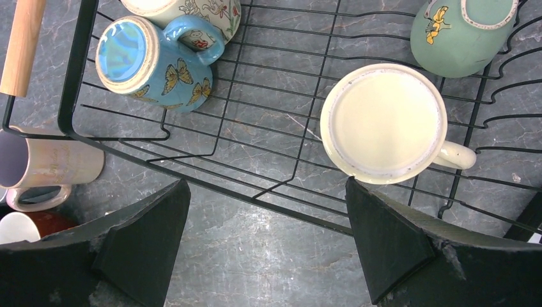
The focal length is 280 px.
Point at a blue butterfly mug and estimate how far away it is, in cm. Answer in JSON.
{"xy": [151, 70], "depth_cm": 27.8}
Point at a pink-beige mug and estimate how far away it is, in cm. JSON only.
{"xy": [40, 162], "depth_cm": 37.0}
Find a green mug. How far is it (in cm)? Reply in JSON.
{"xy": [461, 28], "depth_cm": 23.5}
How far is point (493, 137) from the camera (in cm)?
29.5
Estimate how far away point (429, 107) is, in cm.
22.0
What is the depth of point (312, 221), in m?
0.204
